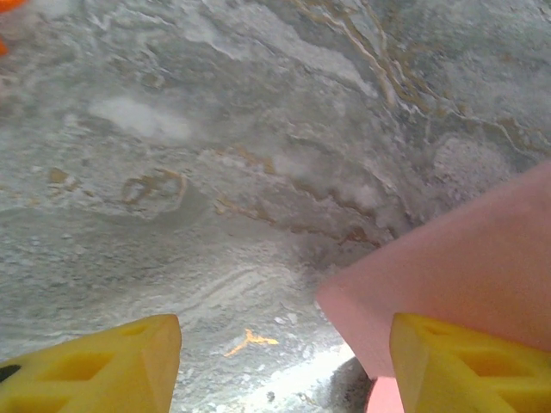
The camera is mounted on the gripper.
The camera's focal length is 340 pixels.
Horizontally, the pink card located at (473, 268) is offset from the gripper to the right.
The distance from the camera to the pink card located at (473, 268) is 7 centimetres.
